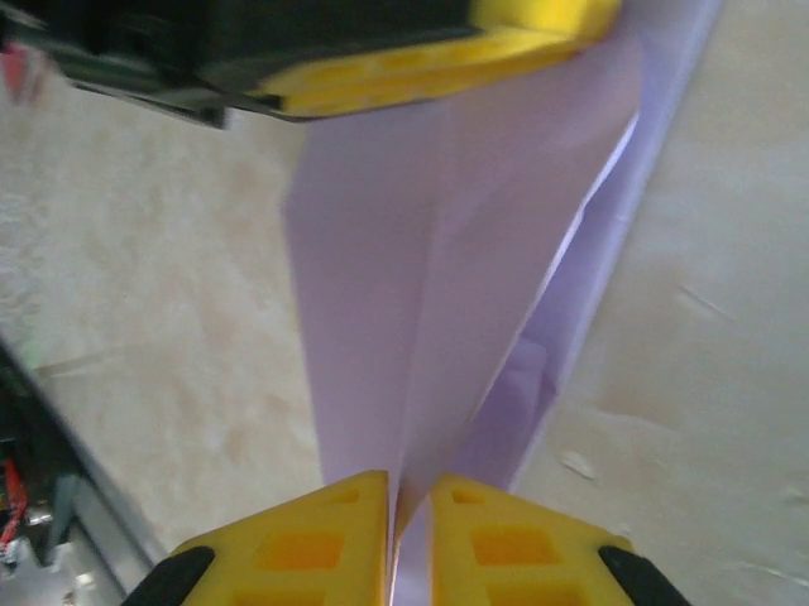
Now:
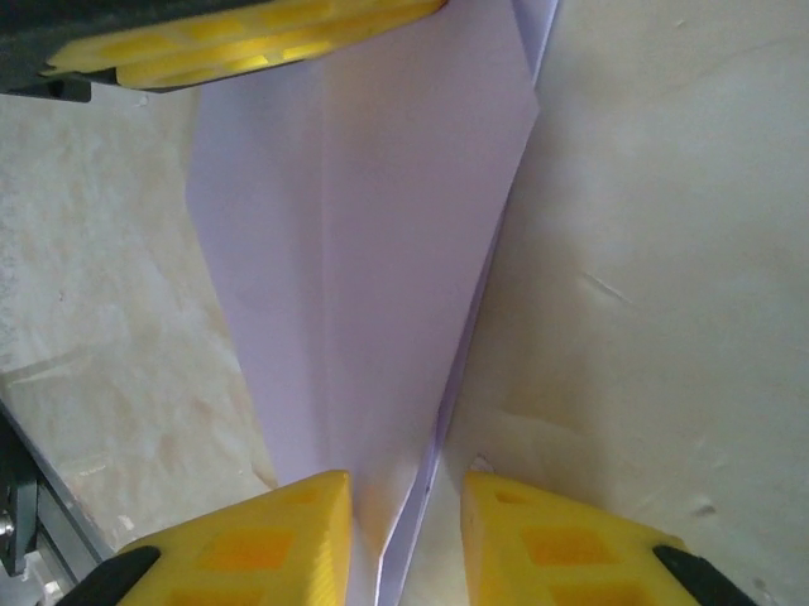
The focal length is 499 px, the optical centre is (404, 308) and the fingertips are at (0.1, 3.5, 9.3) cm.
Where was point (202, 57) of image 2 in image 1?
[361, 89]
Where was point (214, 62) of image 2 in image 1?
[364, 94]
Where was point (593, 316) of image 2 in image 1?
[690, 327]
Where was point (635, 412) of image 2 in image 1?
[729, 412]
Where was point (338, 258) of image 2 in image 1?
[438, 269]
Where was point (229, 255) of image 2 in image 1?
[320, 262]
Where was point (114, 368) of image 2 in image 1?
[180, 363]
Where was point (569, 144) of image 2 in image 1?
[676, 181]
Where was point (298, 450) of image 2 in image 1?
[361, 446]
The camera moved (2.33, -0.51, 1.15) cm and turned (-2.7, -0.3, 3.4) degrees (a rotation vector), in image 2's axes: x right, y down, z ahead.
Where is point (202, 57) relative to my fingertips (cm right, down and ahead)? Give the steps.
Same point in image 1: (361, 89)
Lens distortion: small
Without the rotation = (361, 89) rotated by (2.7, 0.3, -3.4) degrees = (349, 63)
Shift in x = 349 - 202 = 147 px
Pixels from centre = 349 - 404 = -55 px
Depth = (focal length · move right - pixels from centre · move ahead) / shift = (499 · 2.33 - (-55) · 1.15) / 147 = (1162.67 - (-63.25)) / 147 = 1225.92 / 147 = 8.3 cm
Right of the camera = (x - centre x) · depth / focal length = (202 - 404) · 8.3 / 499 = -3.4 cm
Down from the camera = (y - centre y) · depth / focal length = (57 - 308) · 8.3 / 499 = -4.2 cm
Offset = (right, down, depth) - fingertips = (-3.4, -4.2, 8.3) - (0.1, 3.5, 9.3) = (-3.5, -7.7, -1.0) cm
Between the fingers? no
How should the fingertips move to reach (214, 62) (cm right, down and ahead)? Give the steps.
Same point in image 1: (364, 94)
Lens distortion: small
Without the rotation = (364, 94) rotated by (2.7, 0.3, -3.4) degrees = (352, 68)
Shift in x = 352 - 214 = 138 px
Pixels from centre = 352 - 404 = -52 px
Depth = (focal length · move right - pixels from centre · move ahead) / shift = (499 · 2.33 - (-52) · 1.15) / 138 = (1162.67 - (-59.8)) / 138 = 1222.47 / 138 = 8.9 cm
Right of the camera = (x - centre x) · depth / focal length = (214 - 404) · 8.9 / 499 = -3.4 cm
Down from the camera = (y - centre y) · depth / focal length = (62 - 308) · 8.9 / 499 = -4.4 cm
Offset = (right, down, depth) - fingertips = (-3.4, -4.4, 8.9) - (0.1, 3.5, 9.3) = (-3.5, -7.9, -0.4) cm
Between the fingers? no
